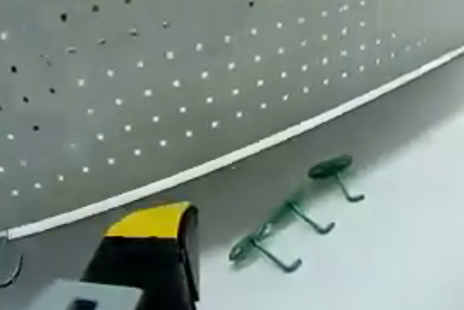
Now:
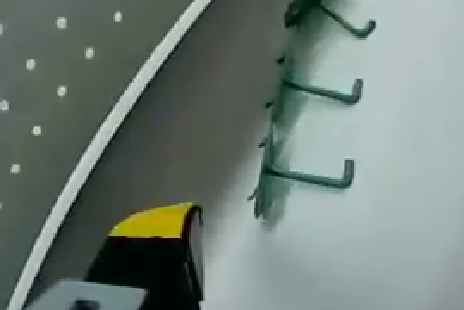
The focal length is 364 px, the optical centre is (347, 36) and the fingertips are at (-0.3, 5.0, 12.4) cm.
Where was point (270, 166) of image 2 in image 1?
[255, 241]
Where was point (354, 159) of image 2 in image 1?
[304, 261]
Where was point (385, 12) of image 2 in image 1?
[377, 194]
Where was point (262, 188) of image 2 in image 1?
[243, 247]
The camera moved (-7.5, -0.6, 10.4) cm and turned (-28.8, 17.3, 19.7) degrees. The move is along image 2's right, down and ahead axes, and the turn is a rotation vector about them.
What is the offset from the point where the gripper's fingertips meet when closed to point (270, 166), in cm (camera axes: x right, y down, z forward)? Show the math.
In image 1: (255, 241)
Lens distortion: too large to triangulate
Depth by eye ≈ 16.2 cm
Right of the camera ≈ -3.6 cm
Down from the camera ≈ 6.2 cm
From the fingertips = (right, down, depth) - fingertips = (-3.6, 6.2, 16.2) - (-0.3, 5.0, 12.4) = (-3.3, 1.2, 3.8) cm
Between the fingers? no
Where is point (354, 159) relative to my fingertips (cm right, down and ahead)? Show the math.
In image 1: (304, 261)
Lens distortion: too large to triangulate
Depth by eye ≈ 16.8 cm
Right of the camera ≈ 0.4 cm
Down from the camera ≈ 5.9 cm
From the fingertips = (right, down, depth) - fingertips = (0.4, 5.9, 16.8) - (-0.3, 5.0, 12.4) = (0.7, 0.9, 4.4) cm
Between the fingers? no
